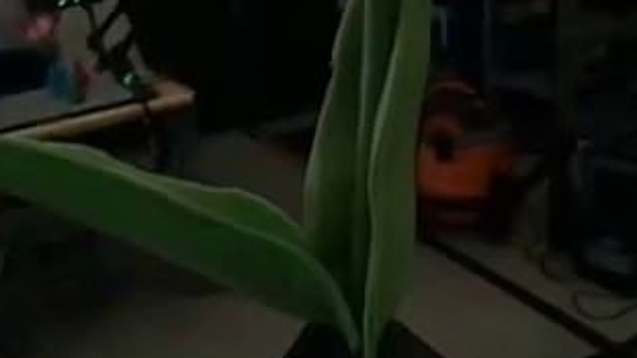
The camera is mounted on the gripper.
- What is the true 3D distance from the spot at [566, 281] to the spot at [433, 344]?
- Roughly 0.655 metres
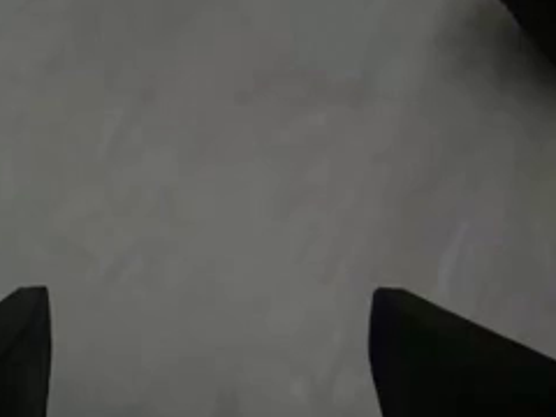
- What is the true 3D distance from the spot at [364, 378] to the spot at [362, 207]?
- Roughly 0.044 metres
